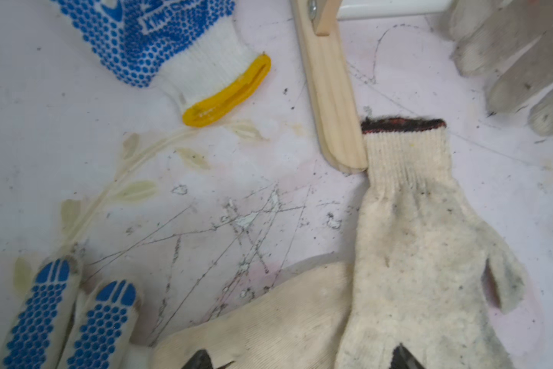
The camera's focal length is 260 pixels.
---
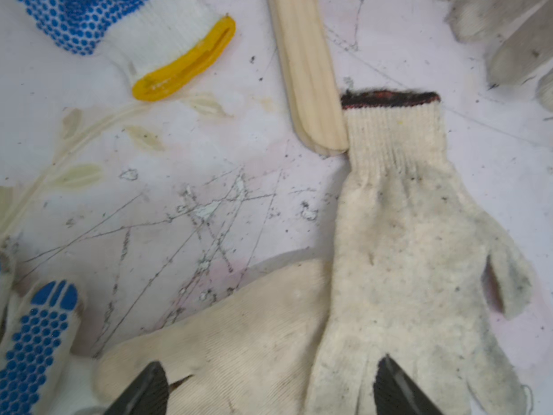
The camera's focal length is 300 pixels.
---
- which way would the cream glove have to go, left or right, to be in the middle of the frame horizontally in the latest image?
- left
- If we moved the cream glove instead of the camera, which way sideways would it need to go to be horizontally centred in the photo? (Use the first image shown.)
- left
